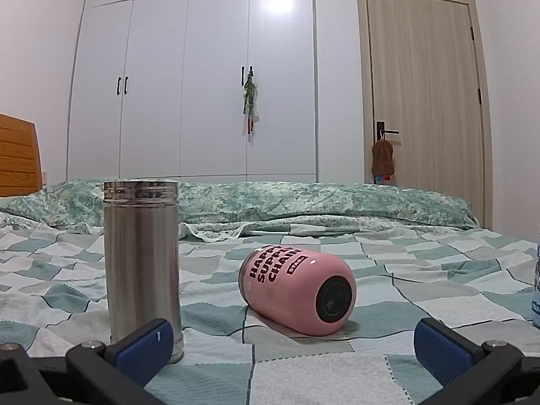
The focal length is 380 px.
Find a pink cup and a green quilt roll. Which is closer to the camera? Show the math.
Pink cup: at (296, 291), depth: about 32.8 cm
Green quilt roll: at (322, 199), depth: about 114.9 cm
Comparison: 32.8 < 114.9
Closer to the camera: pink cup
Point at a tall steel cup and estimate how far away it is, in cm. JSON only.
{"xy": [142, 268], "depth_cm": 25.9}
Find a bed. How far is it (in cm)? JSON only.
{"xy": [398, 376], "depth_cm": 24.0}
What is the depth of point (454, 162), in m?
2.311
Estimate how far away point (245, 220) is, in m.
1.102
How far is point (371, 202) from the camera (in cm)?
114.1
